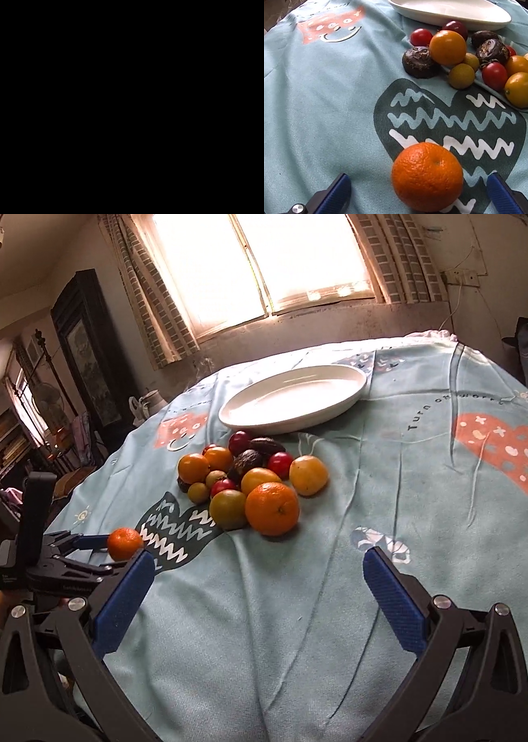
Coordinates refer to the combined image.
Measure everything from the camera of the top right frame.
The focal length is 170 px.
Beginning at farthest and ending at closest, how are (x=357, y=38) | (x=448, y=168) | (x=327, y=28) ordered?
(x=327, y=28)
(x=357, y=38)
(x=448, y=168)

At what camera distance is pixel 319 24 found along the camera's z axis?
0.948ft

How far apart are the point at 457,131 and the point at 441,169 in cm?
5.5

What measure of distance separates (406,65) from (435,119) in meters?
0.069

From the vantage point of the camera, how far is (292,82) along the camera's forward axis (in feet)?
0.583

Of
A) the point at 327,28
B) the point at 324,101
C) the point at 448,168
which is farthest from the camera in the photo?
the point at 327,28

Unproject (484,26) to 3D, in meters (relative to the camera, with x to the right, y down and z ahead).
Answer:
(0.133, -0.133, 0.216)

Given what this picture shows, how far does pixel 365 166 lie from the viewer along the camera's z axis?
115 mm

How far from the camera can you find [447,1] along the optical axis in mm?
351

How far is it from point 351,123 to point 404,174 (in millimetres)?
73

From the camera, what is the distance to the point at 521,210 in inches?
2.03

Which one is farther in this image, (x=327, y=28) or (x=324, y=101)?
(x=327, y=28)

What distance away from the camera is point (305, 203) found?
9.4cm

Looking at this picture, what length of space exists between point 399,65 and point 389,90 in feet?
0.130

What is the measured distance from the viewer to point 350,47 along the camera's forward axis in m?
0.217

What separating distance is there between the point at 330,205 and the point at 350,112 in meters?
0.085

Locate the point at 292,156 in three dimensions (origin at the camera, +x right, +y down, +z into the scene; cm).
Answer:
(-8.9, 3.8, 11.8)

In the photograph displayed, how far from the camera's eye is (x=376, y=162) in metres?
0.116

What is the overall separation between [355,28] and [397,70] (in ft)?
0.464

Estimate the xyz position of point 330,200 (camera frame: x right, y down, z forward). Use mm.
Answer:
(-39, 51, 78)

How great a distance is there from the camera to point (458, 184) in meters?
0.082

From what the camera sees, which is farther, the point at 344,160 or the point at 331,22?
the point at 331,22

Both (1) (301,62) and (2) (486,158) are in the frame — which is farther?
(1) (301,62)
